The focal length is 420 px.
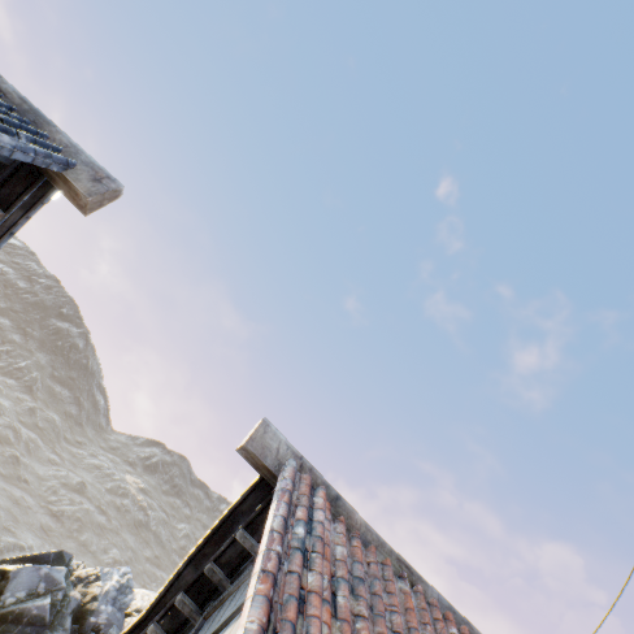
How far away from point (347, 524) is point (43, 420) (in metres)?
81.9

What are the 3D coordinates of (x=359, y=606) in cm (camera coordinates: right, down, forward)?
(28, 208, 327)

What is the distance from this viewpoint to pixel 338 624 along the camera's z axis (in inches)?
116

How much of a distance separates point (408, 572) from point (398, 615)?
0.76 m

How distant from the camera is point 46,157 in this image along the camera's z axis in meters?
3.14

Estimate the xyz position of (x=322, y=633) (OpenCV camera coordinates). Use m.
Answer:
(0.01, 1.89, 2.72)

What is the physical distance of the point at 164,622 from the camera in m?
4.18

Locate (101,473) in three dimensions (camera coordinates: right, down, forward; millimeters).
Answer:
(-38584, 27387, 74124)

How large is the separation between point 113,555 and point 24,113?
65.5 m

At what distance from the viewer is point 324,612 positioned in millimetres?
2868

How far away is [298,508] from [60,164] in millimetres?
3528

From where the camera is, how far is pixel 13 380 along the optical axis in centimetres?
7011

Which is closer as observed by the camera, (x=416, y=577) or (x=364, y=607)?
(x=364, y=607)

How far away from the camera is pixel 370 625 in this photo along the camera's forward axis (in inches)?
128

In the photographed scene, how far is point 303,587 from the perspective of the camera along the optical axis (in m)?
2.87

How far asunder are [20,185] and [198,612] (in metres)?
4.33

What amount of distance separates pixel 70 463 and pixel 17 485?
22.5 m

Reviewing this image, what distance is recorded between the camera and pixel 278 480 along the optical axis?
12.6ft

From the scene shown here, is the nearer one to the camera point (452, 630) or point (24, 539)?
point (452, 630)

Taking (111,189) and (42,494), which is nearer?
(111,189)

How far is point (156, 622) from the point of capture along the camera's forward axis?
418 centimetres

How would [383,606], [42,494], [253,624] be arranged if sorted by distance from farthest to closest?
[42,494] > [383,606] > [253,624]

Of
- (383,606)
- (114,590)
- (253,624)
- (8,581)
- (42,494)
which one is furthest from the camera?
(42,494)
